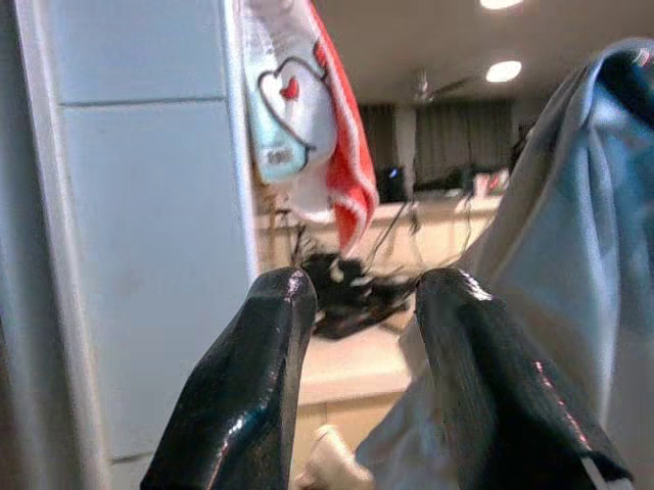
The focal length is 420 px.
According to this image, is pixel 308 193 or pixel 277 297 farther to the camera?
pixel 308 193

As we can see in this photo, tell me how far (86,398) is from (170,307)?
0.095 m

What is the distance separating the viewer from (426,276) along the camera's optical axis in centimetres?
9.9

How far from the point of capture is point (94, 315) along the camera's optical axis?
327 mm

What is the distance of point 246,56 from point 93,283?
9.43 inches

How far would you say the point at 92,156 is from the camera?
31.9 cm

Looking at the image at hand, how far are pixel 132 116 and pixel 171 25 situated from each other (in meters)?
0.079

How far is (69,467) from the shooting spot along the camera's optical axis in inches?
13.12

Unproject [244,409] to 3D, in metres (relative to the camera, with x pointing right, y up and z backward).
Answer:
(-0.012, -0.023, -0.057)

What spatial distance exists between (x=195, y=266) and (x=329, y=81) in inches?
8.83

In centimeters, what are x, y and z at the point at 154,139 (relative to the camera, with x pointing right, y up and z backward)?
(-13.8, 8.4, -32.7)

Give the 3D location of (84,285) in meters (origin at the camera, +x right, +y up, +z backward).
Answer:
(-0.191, -0.031, -0.322)

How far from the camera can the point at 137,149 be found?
0.325m

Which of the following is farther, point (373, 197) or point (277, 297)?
point (373, 197)

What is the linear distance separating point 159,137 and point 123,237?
8.4cm

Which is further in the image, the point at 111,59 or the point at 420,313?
the point at 111,59

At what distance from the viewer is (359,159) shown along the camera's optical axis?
44.1cm

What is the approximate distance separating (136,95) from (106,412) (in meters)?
0.257

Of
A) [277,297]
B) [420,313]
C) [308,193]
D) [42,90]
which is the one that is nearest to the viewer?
[277,297]

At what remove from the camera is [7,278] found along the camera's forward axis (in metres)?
0.300

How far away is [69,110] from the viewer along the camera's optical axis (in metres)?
0.312

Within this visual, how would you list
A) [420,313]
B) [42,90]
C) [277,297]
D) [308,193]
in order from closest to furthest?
[277,297]
[420,313]
[42,90]
[308,193]

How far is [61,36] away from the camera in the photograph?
0.307 meters
